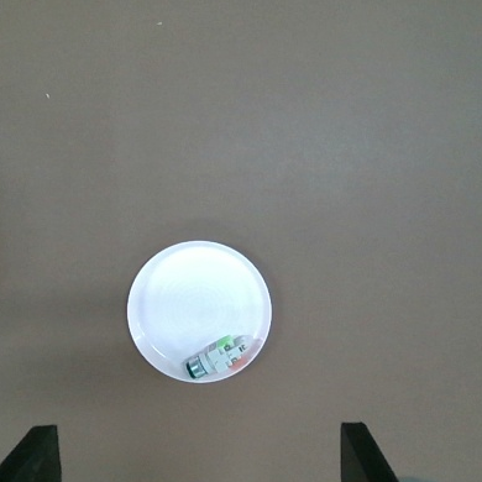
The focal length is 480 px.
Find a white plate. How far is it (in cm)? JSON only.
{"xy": [197, 294], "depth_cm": 62.2}
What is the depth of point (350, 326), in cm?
63.0
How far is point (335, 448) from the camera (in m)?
0.645
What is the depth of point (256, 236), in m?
0.618
